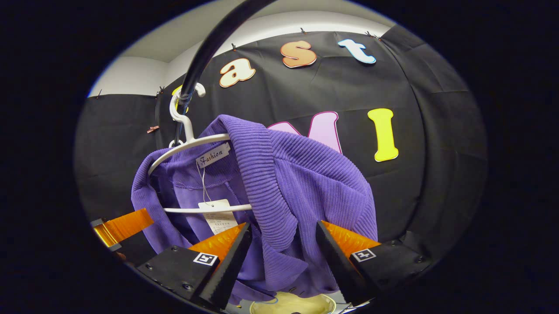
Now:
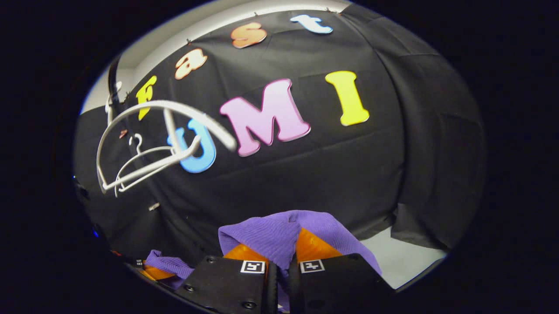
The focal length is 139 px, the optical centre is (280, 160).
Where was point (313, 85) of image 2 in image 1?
[356, 120]
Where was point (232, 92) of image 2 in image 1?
[281, 116]
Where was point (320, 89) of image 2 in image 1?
[362, 124]
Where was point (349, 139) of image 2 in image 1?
[378, 174]
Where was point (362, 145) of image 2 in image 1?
[388, 179]
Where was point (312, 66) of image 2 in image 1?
[357, 99]
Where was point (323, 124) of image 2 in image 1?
[359, 158]
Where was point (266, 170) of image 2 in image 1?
hidden
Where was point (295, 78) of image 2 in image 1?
[341, 111]
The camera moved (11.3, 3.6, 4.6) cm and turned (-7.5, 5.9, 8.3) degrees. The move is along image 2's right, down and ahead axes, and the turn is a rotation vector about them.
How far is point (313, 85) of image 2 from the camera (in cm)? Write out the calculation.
In image 1: (356, 120)
Lens distortion: too large to triangulate
Estimated depth ≈ 48.5 cm
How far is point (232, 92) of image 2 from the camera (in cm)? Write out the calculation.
In image 1: (281, 116)
Lens distortion: too large to triangulate
Estimated depth ≈ 52.1 cm
